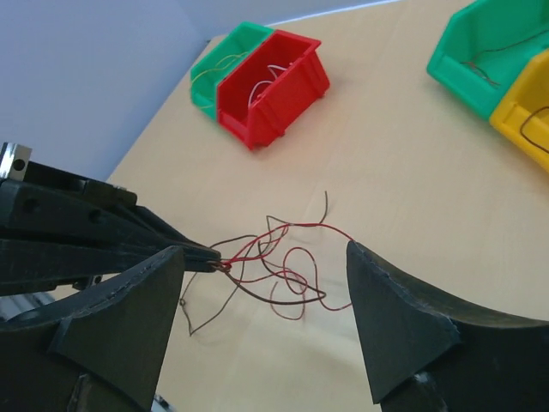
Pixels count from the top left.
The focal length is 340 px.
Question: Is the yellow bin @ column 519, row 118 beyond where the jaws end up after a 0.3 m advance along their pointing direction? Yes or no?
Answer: no

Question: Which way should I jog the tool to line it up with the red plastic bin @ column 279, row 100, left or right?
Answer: right

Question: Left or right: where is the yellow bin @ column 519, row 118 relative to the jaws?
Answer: right

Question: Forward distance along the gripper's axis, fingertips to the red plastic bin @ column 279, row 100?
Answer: roughly 0.361 m

